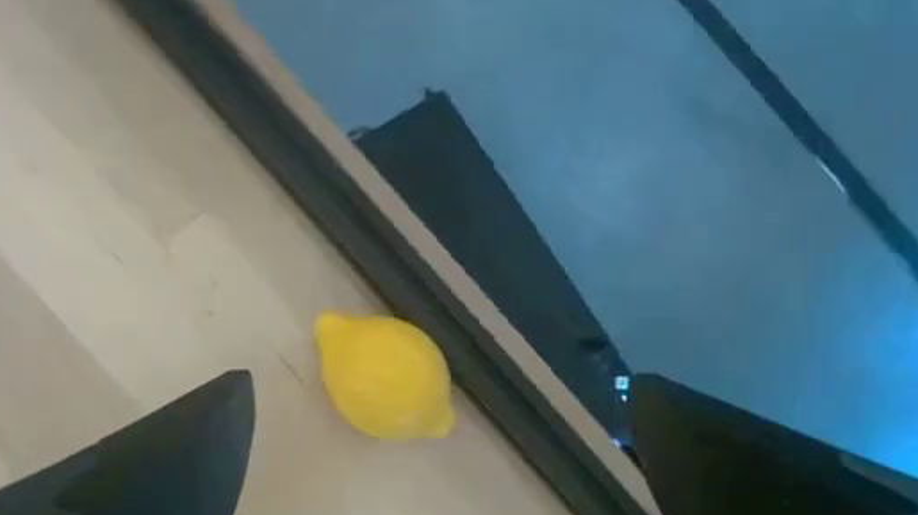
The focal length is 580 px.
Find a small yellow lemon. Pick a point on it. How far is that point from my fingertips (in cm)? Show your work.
Where the fingertips would meet: at (434, 414), depth ≈ 10.9 cm
Small yellow lemon: at (384, 375), depth ≈ 19.5 cm
Ahead = object depth − fingertip depth = 19.5 − 10.9 = 8.6 cm
Right of the fingertips ≈ -0.9 cm
Down from the fingertips ≈ 0.2 cm
Total distance = √(ahead² + right² + down²) = √(8.6² + (-0.9)² + 0.2²) = 8.6 cm
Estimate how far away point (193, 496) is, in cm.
8.7
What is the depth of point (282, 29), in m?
0.241
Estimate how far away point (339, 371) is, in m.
0.198
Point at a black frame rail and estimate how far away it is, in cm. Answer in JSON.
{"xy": [398, 289], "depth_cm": 21.7}
